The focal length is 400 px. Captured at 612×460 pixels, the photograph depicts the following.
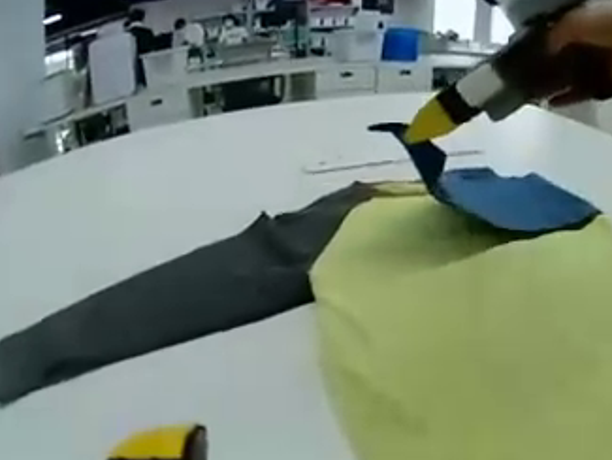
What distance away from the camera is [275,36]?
18.421ft

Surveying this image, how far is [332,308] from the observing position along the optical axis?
285 mm

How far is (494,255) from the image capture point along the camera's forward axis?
0.33 meters

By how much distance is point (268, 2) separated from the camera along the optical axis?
6203 millimetres

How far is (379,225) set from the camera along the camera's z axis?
389 mm

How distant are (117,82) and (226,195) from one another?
215.0cm

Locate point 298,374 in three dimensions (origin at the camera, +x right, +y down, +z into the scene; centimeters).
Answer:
(-0.8, 8.9, 24.0)

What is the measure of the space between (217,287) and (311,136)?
486 mm

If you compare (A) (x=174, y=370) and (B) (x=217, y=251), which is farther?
(B) (x=217, y=251)

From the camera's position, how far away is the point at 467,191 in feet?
1.46

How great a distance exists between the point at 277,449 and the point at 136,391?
113mm

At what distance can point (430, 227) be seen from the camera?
1.234ft

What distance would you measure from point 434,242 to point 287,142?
44.6cm

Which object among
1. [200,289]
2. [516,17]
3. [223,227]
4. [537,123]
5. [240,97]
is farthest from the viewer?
[240,97]

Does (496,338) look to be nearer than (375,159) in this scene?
Yes

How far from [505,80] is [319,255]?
0.21m

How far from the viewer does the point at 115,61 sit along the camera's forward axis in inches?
82.04

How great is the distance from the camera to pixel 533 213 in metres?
0.38

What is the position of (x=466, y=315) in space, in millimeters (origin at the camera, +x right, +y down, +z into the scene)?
(113, 61, 262)

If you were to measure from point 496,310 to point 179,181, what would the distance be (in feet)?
1.63

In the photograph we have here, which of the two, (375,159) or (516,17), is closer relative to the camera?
(516,17)

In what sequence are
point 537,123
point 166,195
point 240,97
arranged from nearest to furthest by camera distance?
1. point 166,195
2. point 537,123
3. point 240,97

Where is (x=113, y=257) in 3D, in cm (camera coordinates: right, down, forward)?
(-22.0, 2.5, 41.0)
